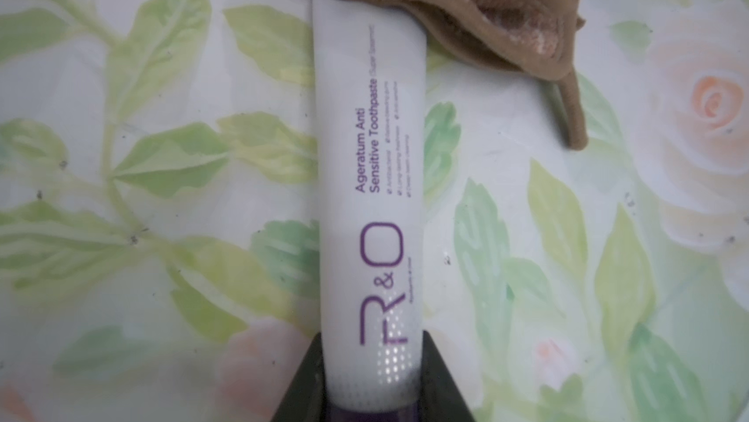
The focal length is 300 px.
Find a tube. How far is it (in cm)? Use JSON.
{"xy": [367, 40], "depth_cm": 10.4}
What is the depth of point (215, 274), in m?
0.095
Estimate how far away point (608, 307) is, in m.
0.111
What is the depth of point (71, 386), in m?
0.086
